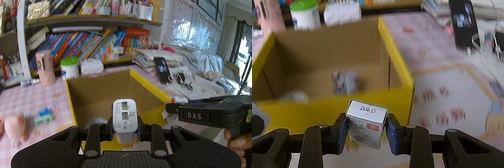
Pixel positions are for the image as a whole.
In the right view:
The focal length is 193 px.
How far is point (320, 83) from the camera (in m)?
0.421
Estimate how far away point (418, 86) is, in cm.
39.6
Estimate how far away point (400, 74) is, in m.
0.263
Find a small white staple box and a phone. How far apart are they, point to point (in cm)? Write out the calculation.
Small white staple box: at (367, 123), depth ~ 12.4 cm
Phone: at (463, 21), depth ~ 48.4 cm
Offset across the image ~ 33.3 cm
Depth offset = 48.4 - 12.4 = 36.0 cm
Straight-line distance = sqrt(offset across the image**2 + depth offset**2) = sqrt(33.3**2 + 36.0**2) = 49.0 cm
